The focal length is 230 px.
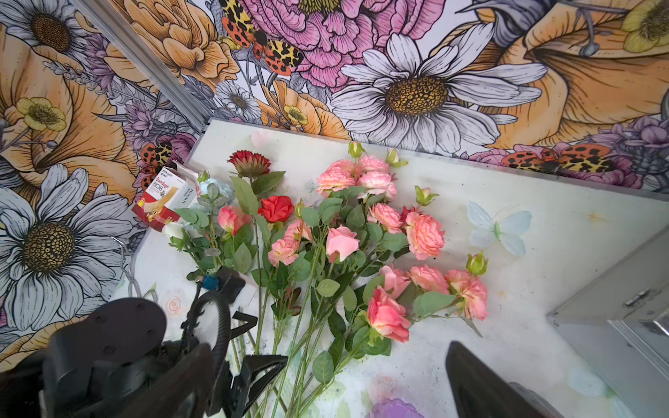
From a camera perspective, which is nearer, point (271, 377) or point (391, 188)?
point (271, 377)

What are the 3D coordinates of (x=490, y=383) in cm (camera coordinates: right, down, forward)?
(4.9, 4.6, 7.0)

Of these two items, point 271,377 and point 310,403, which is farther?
point 310,403

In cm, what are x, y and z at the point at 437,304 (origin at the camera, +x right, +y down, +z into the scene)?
(15.9, 11.7, 34.1)

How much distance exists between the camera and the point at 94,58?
0.489 meters

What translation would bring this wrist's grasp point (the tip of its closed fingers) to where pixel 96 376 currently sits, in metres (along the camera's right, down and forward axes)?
(-0.178, 0.061, 0.083)

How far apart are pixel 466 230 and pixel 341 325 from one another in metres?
0.283

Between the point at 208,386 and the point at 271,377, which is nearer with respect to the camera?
the point at 208,386

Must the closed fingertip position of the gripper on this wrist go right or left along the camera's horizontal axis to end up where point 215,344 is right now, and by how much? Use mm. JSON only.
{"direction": "left", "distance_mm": 123}

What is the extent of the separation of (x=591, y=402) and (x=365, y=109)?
55.0 cm

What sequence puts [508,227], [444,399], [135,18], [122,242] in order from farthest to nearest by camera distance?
[122,242]
[135,18]
[508,227]
[444,399]

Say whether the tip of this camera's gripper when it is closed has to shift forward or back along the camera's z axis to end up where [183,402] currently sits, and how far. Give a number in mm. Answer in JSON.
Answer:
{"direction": "back", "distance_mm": 20}

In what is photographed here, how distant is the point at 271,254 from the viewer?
0.450m

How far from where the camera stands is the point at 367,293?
40.8 cm

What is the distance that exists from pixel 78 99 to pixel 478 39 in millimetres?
727

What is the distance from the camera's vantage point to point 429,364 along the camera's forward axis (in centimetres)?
38.1

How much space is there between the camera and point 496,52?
302 mm

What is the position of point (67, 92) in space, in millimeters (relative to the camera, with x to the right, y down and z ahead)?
(-518, -234, 465)

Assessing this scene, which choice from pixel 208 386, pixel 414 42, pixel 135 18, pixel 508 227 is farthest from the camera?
pixel 135 18

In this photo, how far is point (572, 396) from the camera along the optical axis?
33.0cm

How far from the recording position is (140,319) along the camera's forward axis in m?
0.208

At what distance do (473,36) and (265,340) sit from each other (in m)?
0.555

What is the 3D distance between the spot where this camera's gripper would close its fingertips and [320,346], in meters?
0.375

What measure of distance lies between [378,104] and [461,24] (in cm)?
17.6

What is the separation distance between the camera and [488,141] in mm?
436

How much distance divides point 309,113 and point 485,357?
551 millimetres

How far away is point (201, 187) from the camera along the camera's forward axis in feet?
1.767
